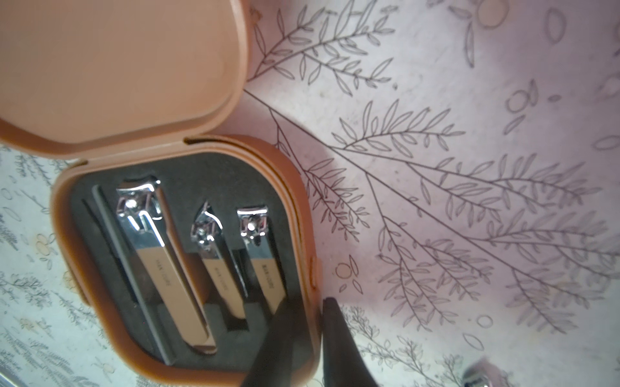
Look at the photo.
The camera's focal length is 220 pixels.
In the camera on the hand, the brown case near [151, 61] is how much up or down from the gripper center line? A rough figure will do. up 92 mm
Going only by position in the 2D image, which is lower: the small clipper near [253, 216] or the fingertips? the fingertips
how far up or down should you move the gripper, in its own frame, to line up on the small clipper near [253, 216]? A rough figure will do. up 43 mm
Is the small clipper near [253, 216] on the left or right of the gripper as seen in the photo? left
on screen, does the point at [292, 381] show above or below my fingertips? below
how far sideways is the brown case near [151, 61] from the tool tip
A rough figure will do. left 53 mm
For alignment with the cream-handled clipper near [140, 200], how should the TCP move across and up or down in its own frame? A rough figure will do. left 63 mm; up 48 mm
